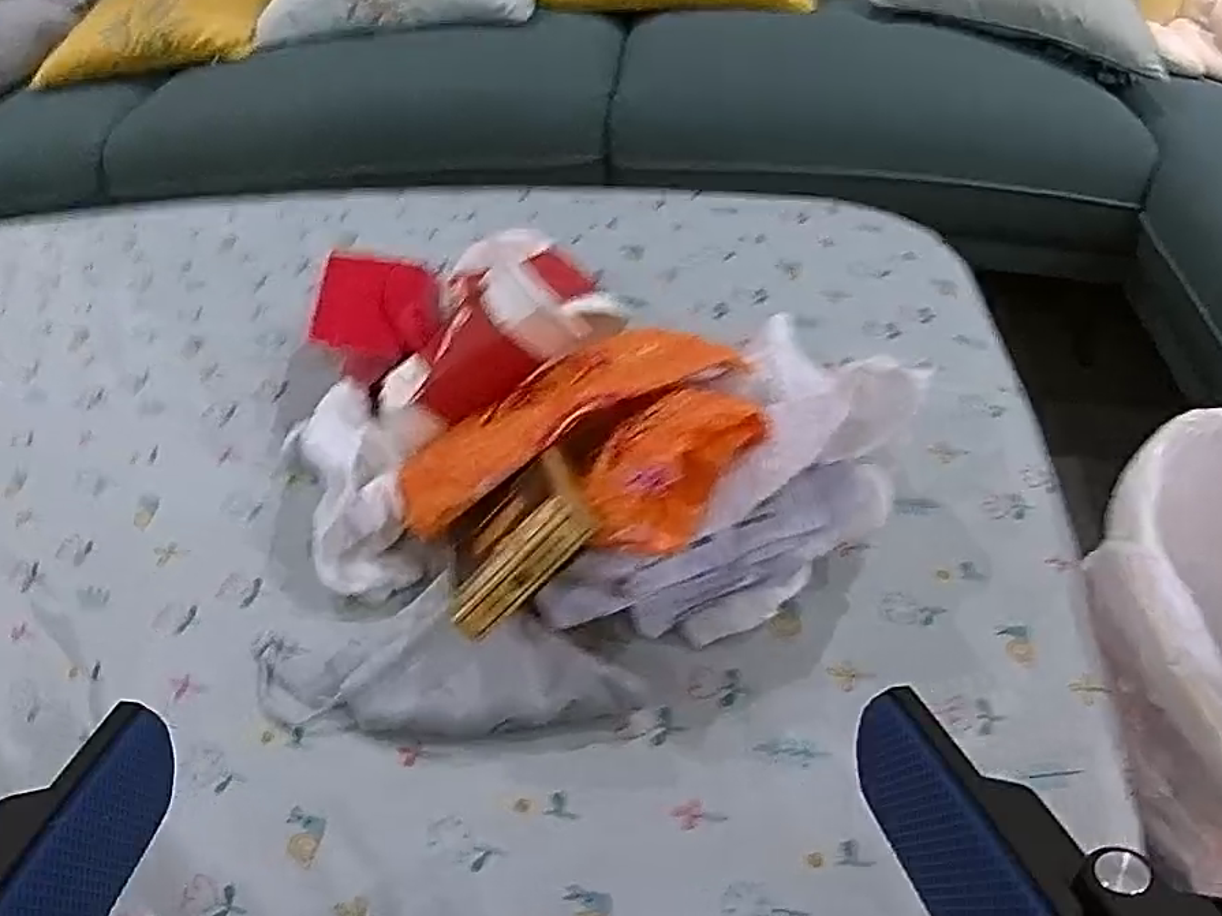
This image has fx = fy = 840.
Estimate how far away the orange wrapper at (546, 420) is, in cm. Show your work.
True size ~ 13.7 cm
Endpoints: (403, 502), (694, 337)
Apparent size = sqrt((694 - 403)**2 + (502 - 337)**2) = 335 px
Depth = focal length * true size / apparent size = 840 * 13.7 / 335 = 34.4 cm
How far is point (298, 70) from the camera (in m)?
1.023
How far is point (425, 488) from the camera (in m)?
0.326
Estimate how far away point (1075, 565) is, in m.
0.295
